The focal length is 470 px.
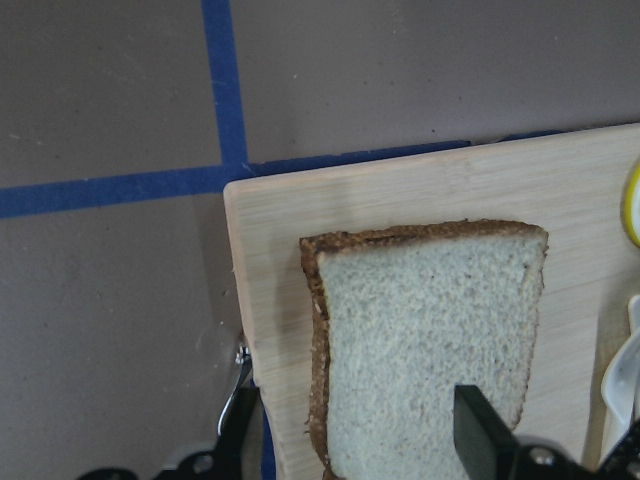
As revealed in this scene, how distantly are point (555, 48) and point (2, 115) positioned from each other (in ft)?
0.73

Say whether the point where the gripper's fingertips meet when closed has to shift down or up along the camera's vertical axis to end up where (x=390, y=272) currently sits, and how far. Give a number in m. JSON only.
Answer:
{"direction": "up", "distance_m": 0.045}

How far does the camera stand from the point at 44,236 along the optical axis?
0.16 metres

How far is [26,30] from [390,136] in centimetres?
13.4

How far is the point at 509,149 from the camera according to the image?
7.93 inches

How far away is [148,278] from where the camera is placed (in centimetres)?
17.5

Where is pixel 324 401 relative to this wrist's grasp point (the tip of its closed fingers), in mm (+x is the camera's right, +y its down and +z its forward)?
(-11, 5, 21)

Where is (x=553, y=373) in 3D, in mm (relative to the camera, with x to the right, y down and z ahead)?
(120, 69, 242)

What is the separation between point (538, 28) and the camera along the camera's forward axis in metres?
0.21

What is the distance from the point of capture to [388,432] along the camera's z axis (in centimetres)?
19.7

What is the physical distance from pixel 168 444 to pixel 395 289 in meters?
0.11

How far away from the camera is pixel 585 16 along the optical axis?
8.41 inches

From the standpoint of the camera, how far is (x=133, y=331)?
178 mm

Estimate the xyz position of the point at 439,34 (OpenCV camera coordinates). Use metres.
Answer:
(0.048, -0.085, 0.192)

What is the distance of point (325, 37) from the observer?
17.7 cm

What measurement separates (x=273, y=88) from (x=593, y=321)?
0.20 metres

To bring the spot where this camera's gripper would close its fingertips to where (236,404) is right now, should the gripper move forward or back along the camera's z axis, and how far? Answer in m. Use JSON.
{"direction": "back", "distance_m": 0.020}

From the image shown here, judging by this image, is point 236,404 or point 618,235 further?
point 618,235

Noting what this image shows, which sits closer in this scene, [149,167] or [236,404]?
[236,404]

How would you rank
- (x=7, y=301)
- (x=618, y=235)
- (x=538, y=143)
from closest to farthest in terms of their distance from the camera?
1. (x=7, y=301)
2. (x=538, y=143)
3. (x=618, y=235)

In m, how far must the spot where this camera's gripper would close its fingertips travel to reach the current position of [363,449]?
0.04

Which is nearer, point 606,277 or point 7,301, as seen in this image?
point 7,301

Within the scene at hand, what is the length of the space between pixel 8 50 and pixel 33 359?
10.6 cm

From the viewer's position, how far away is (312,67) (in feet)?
0.58

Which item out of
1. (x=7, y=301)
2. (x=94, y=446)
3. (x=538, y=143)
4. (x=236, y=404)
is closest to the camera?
(x=236, y=404)

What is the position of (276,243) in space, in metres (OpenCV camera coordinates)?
(-0.017, 0.001, 0.176)

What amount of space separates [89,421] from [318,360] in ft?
0.30
